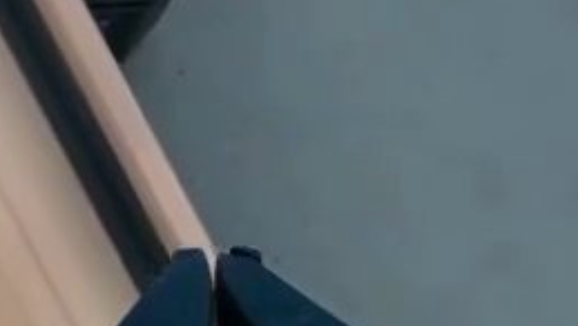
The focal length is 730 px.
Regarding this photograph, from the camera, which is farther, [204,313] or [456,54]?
[456,54]

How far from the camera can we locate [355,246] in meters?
1.28

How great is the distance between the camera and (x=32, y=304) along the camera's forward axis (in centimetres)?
31.9

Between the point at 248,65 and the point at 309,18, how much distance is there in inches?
5.49

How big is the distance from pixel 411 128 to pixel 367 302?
1.033ft

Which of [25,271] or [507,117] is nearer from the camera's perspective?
[25,271]

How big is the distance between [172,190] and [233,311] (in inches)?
10.11

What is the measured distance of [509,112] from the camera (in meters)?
1.40

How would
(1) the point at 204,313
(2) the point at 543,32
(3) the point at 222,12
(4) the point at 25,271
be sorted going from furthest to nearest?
(2) the point at 543,32 → (3) the point at 222,12 → (4) the point at 25,271 → (1) the point at 204,313

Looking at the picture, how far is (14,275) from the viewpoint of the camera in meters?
0.32

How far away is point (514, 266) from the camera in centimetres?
138.1

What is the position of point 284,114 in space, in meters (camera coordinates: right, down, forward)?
(-0.013, -0.082, 1.264)

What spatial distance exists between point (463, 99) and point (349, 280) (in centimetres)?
38.9

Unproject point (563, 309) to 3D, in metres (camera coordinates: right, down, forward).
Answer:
(0.477, 0.261, 1.405)

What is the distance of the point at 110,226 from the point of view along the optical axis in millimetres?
330

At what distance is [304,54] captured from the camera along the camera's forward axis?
4.209ft

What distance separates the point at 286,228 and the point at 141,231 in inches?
36.45

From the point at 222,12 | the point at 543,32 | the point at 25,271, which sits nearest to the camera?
the point at 25,271

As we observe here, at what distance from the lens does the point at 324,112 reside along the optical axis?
1.29 metres

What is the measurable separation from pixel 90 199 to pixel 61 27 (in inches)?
3.23

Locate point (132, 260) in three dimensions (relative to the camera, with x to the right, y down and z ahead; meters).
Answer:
(-0.073, 0.045, 0.331)

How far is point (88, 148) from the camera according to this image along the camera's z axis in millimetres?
325
